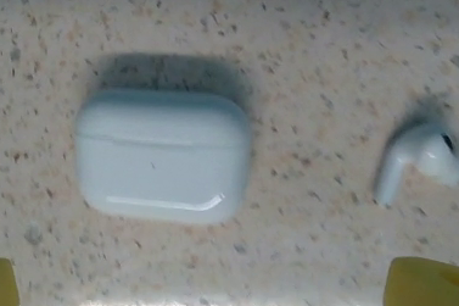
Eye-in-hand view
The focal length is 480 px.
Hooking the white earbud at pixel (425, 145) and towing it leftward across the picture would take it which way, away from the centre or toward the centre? toward the centre
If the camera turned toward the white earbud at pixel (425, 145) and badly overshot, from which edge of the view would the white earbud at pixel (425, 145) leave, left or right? left
